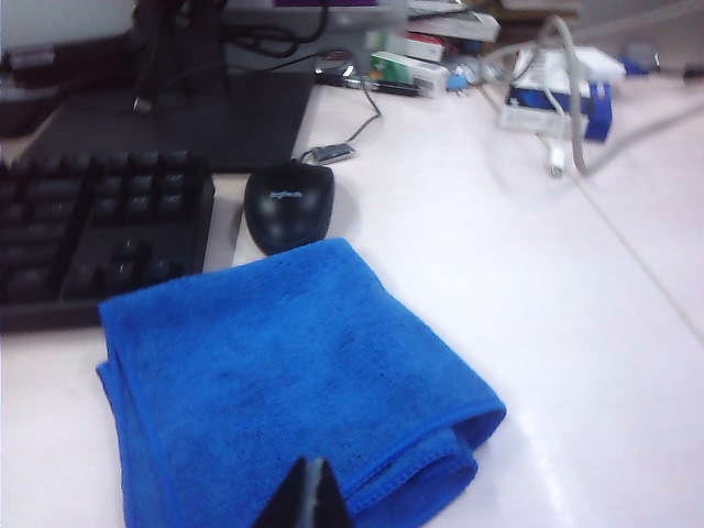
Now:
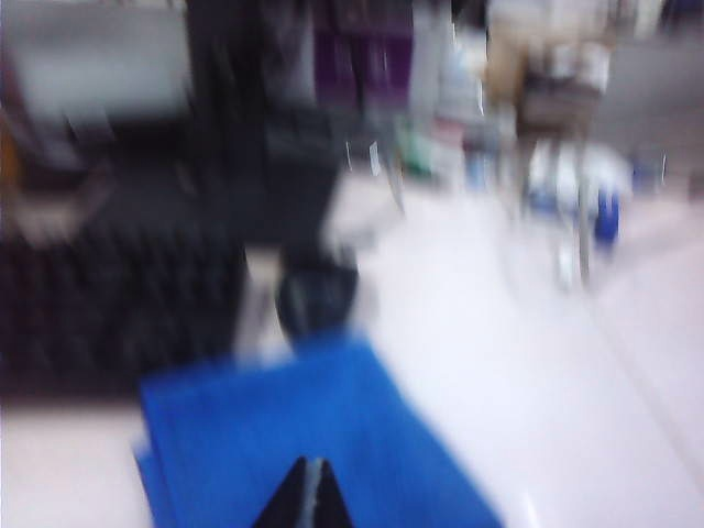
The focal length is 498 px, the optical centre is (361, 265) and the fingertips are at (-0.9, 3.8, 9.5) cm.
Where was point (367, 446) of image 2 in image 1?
[350, 340]
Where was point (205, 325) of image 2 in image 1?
[168, 246]
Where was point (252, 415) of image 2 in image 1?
[223, 323]
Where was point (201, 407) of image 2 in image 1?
[166, 318]
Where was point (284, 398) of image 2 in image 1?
[256, 301]
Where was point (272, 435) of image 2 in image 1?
[246, 340]
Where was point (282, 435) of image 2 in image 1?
[257, 339]
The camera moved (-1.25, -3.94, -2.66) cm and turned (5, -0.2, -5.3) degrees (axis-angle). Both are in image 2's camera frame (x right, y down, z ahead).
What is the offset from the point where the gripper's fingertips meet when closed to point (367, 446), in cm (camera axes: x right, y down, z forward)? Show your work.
In image 1: (350, 340)
Lens distortion: small
Corrected for the turn = (350, 340) rotated by (-5, 0.2, 5.3) degrees = (343, 384)
Disparity in y = 384 - 446 = -62 px
Pixels from centre = 384 - 265 = 119 px
Depth = (focal length · move down - pixels from centre · move ahead) / disparity = (498 · (-3.94) - 119 · (-2.66)) / (-62) = (-1962.12 - (-316.54)) / (-62) = -1645.58 / (-62) = 26.5 cm
Right of the camera = (x - centre x) · depth / focal length = (367 - 361) · 26.5 / 498 = 0.3 cm
Down from the camera = (y - centre y) · depth / focal length = (446 - 265) · 26.5 / 498 = 9.6 cm
From the fingertips = (right, down, depth) - fingertips = (0.3, 9.6, 26.5) - (-0.9, 3.8, 9.5) = (1.2, 5.8, 17.0) cm
Between the fingers? no
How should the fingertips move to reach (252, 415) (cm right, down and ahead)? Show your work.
In image 1: (223, 323)
Lens distortion: small
Corrected for the turn = (223, 323) rotated by (-5, 0.2, 5.3) degrees = (216, 354)
Disparity in y = 354 - 415 = -61 px
Pixels from centre = 354 - 265 = 89 px
Depth = (focal length · move down - pixels from centre · move ahead) / disparity = (498 · (-3.94) - 89 · (-2.66)) / (-61) = (-1962.12 - (-236.74)) / (-61) = -1725.38 / (-61) = 28.3 cm
Right of the camera = (x - centre x) · depth / focal length = (252 - 361) · 28.3 / 498 = -6.2 cm
Down from the camera = (y - centre y) · depth / focal length = (415 - 265) · 28.3 / 498 = 8.5 cm
From the fingertips = (right, down, depth) - fingertips = (-6.2, 8.5, 28.3) - (-0.9, 3.8, 9.5) = (-5.3, 4.7, 18.8) cm
Between the fingers? no
